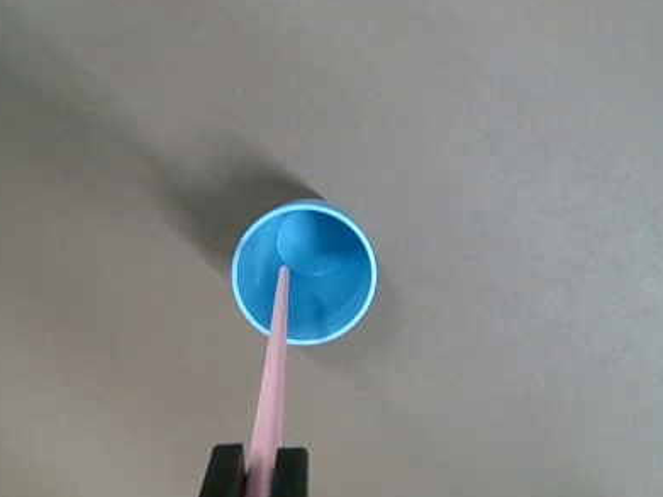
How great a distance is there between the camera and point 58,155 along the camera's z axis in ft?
1.456

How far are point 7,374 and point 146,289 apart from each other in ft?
0.419

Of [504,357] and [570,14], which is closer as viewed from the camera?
[570,14]

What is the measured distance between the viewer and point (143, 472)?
490mm

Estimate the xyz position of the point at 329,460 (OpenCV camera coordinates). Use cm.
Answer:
(-0.2, 15.6, 48.5)

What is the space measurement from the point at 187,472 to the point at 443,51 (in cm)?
35.2

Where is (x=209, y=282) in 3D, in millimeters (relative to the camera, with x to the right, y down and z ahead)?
(-86, 24, 459)

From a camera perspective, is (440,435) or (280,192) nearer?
(280,192)

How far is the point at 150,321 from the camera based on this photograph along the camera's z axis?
0.466m

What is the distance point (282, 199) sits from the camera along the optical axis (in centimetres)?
44.7

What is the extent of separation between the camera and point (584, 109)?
432 millimetres

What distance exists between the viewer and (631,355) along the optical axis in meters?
0.464

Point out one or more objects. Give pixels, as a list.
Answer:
- chopstick (273,389)

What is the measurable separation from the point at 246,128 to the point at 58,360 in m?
0.220

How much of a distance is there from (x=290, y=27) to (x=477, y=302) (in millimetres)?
224

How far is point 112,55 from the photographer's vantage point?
0.430 metres

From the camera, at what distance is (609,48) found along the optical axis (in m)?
0.423

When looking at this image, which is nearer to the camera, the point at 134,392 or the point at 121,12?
the point at 121,12
